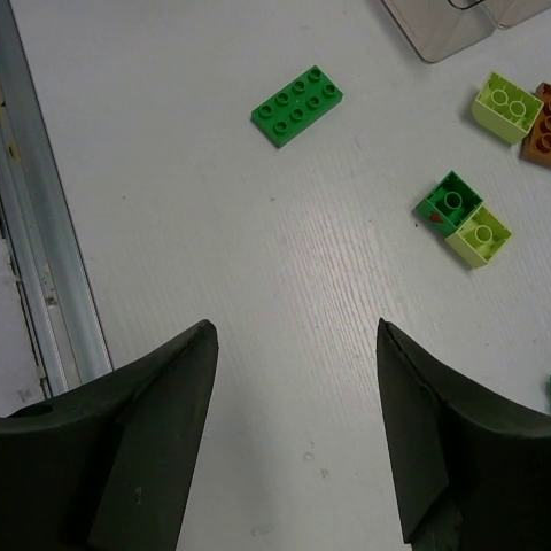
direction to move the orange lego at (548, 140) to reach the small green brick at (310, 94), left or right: left
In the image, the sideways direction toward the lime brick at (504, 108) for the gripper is right.
